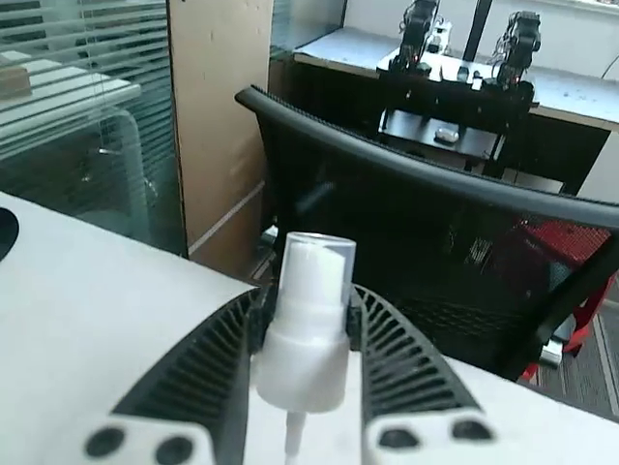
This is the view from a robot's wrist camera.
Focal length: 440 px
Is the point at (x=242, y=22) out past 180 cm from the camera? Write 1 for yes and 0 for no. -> 0
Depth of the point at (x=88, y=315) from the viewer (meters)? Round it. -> 0.47 m
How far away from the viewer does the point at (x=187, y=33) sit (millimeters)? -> 892 mm
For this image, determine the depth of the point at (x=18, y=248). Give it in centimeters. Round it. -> 53 cm
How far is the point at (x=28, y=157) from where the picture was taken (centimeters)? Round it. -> 77 cm
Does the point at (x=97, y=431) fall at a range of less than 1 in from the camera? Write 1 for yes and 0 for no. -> 0
